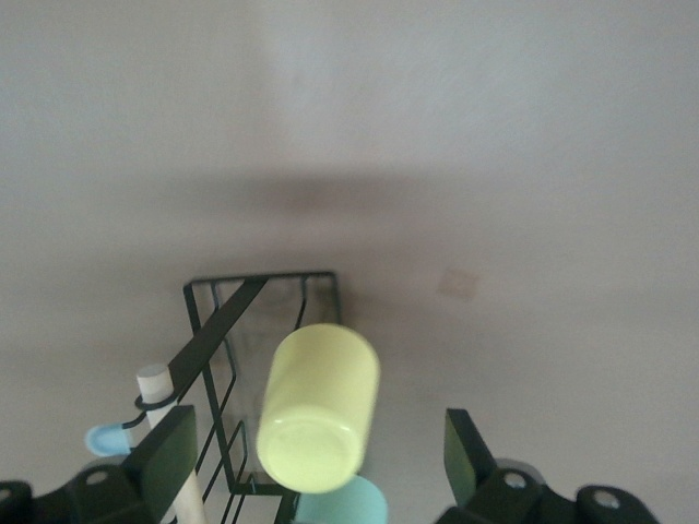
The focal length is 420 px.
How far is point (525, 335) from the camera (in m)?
0.353
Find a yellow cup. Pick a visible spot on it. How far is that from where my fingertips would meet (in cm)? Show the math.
Where the fingertips would meet: pixel (324, 417), depth: about 16.4 cm
Yellow cup: pixel (320, 406), depth: about 20.9 cm
Forward = object depth - fingertip depth = 20.9 - 16.4 = 4.5 cm
Right of the fingertips: about -0.5 cm
Down from the fingertips: about 1.1 cm
Distance = sqrt(forward^2 + right^2 + down^2) = sqrt(4.5^2 + (-0.5)^2 + 1.1^2) = 4.7 cm
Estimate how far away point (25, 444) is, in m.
0.432
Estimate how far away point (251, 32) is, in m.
0.301
